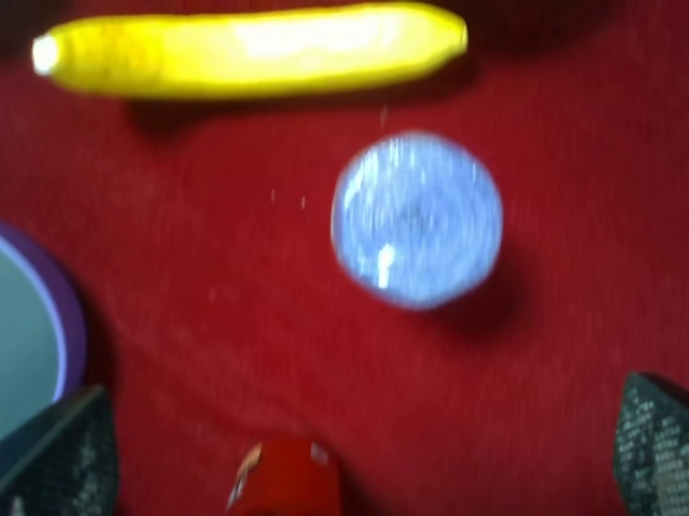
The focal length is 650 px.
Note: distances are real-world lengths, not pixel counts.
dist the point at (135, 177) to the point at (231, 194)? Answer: ~0.052 m.
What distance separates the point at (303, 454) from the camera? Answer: ~0.352 m.
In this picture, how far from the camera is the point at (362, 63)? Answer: ~0.320 m.
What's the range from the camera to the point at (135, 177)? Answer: ~0.354 m.
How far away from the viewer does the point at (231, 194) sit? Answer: ~0.356 m.
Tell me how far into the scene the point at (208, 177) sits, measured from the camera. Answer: ~0.355 m.
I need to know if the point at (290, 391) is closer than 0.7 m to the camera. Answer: Yes.
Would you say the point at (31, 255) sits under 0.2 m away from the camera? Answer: No.
